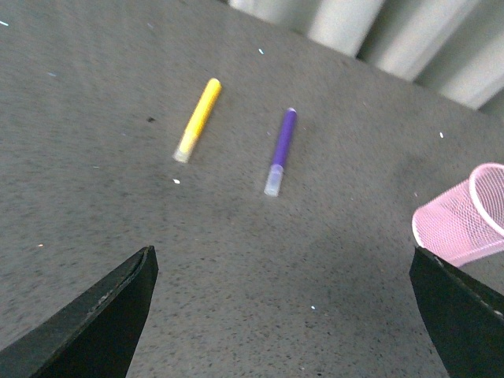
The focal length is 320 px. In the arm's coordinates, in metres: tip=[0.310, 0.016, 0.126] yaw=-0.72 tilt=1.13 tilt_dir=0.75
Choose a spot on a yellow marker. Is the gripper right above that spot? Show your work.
Yellow marker: at (194, 126)
Going straight down, the gripper lands at: (209, 349)
Error right in the image ≈ -0.039 m
Error up in the image ≈ 0.234 m
Image right, in the arm's axes = (cos(yaw), sin(yaw)) = (cos(-0.72), sin(-0.72)) = (0.752, -0.659)
Image up, in the arm's axes = (-sin(yaw), cos(yaw)) = (0.659, 0.752)
Move = error right × image right + error up × image up = -0.039 × (0.752, -0.659) + 0.234 × (0.659, 0.752) = (0.125, 0.202) m
Goal = tip + move = (0.310, 0.016) + (0.125, 0.202) = (0.435, 0.218) m
Distance to move = √(0.125² + 0.202²) = 0.238 m
Lined up (within 0.02 m)? 0.238 ≥ 0.02, so no
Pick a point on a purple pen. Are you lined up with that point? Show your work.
Purple pen: at (272, 189)
Going straight down, the gripper lands at: (209, 349)
Error right in the image ≈ 0.056 m
Error up in the image ≈ 0.166 m
Image right, in the arm's axes = (cos(yaw), sin(yaw)) = (cos(-0.72), sin(-0.72)) = (0.752, -0.659)
Image up, in the arm's axes = (-sin(yaw), cos(yaw)) = (0.659, 0.752)
Move = error right × image right + error up × image up = 0.056 × (0.752, -0.659) + 0.166 × (0.659, 0.752) = (0.152, 0.088) m
Goal = tip + move = (0.310, 0.016) + (0.152, 0.088) = (0.462, 0.104) m
Distance to move = √(0.152² + 0.088²) = 0.176 m
Lined up (within 0.02 m)? 0.176 ≥ 0.02, so no
